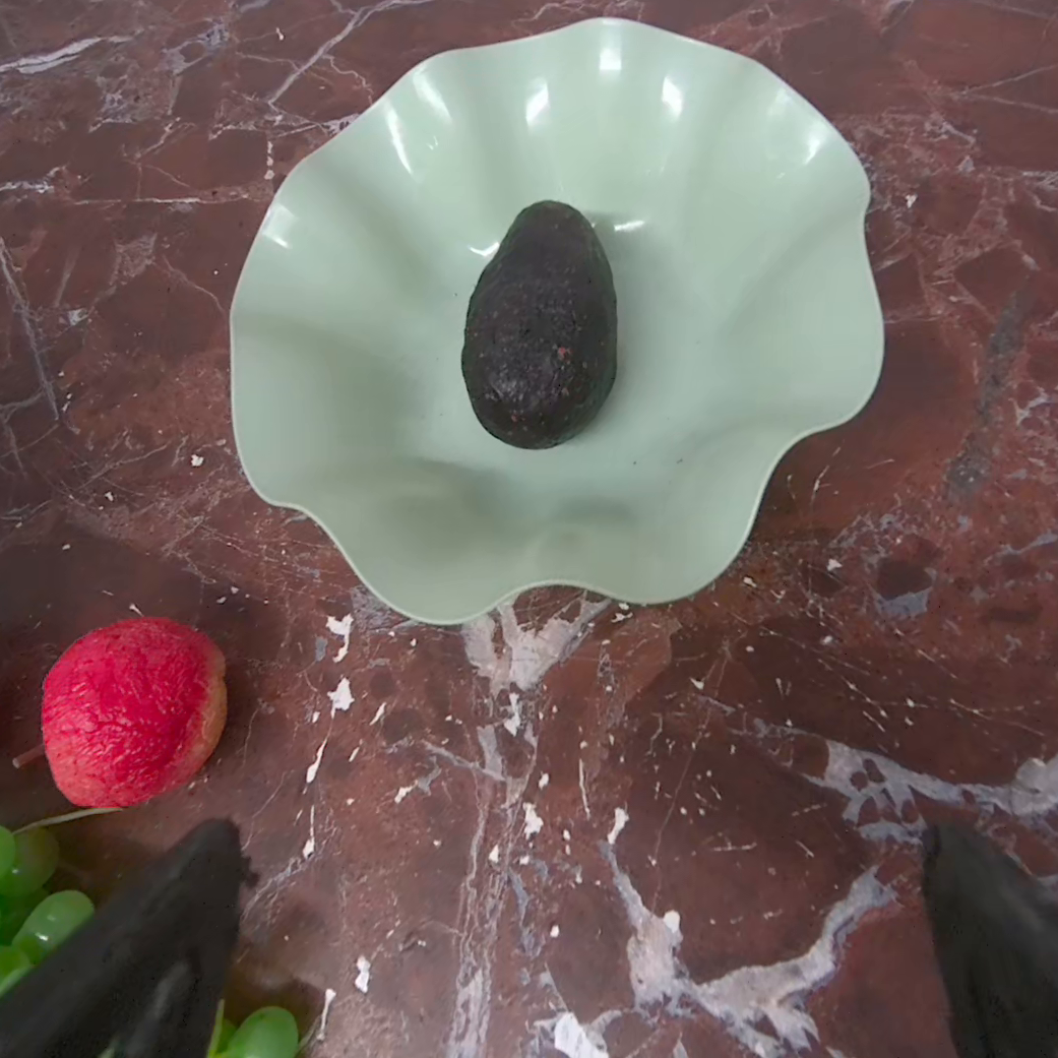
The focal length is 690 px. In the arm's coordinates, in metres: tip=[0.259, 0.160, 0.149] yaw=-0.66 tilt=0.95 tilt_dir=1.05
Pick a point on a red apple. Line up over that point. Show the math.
Red apple: pixel (133, 691)
Going straight down, the gripper lands at: (653, 836)
Offset right in the picture: about -0.155 m
Offset up in the picture: about 0.040 m
Picture right, in the arm's axes = (cos(yaw), sin(yaw)) = (cos(-0.66), sin(-0.66)) = (0.790, -0.613)
Picture up, in the arm's axes = (-sin(yaw), cos(yaw)) = (0.613, 0.790)
Move = offset right * picture right + offset up * picture up = -0.155 * (0.790, -0.613) + 0.040 * (0.613, 0.790) = (-0.098, 0.127) m
New position = tip + move = (0.259, 0.160) + (-0.098, 0.127) = (0.161, 0.287) m
Length of the move = sqrt((-0.098)^2 + 0.127^2) = 0.160 m
Already lined up (within 0.02 m)? 0.160 >= 0.02, so no
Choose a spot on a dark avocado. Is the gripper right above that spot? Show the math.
Dark avocado: pixel (540, 331)
Going straight down, the gripper lands at: (653, 836)
Offset right in the picture: about -0.024 m
Offset up in the picture: about 0.143 m
Picture right, in the arm's axes = (cos(yaw), sin(yaw)) = (cos(-0.66), sin(-0.66)) = (0.790, -0.613)
Picture up, in the arm's axes = (-sin(yaw), cos(yaw)) = (0.613, 0.790)
Move = offset right * picture right + offset up * picture up = -0.024 * (0.790, -0.613) + 0.143 * (0.613, 0.790) = (0.069, 0.128) m
New position = tip + move = (0.259, 0.160) + (0.069, 0.128) = (0.328, 0.288) m
Length of the move = sqrt(0.069^2 + 0.128^2) = 0.145 m
Lined up (within 0.02 m)? 0.145 >= 0.02, so no
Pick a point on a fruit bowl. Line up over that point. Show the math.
Fruit bowl: pixel (621, 119)
Going straight down, the gripper lands at: (653, 836)
Offset right in the picture: about 0.008 m (measured in the arm's xy plane; from this camera angle, the point appears left of the landing spot)
Offset up in the picture: about 0.248 m
Picture right, in the arm's axes = (cos(yaw), sin(yaw)) = (cos(-0.66), sin(-0.66)) = (0.790, -0.613)
Picture up, in the arm's axes = (-sin(yaw), cos(yaw)) = (0.613, 0.790)
Move = offset right * picture right + offset up * picture up = 0.008 * (0.790, -0.613) + 0.248 * (0.613, 0.790) = (0.158, 0.191) m
New position = tip + move = (0.259, 0.160) + (0.158, 0.191) = (0.417, 0.351) m
Length of the move = sqrt(0.158^2 + 0.191^2) = 0.248 m
Already lined up (within 0.02 m)? 0.248 >= 0.02, so no
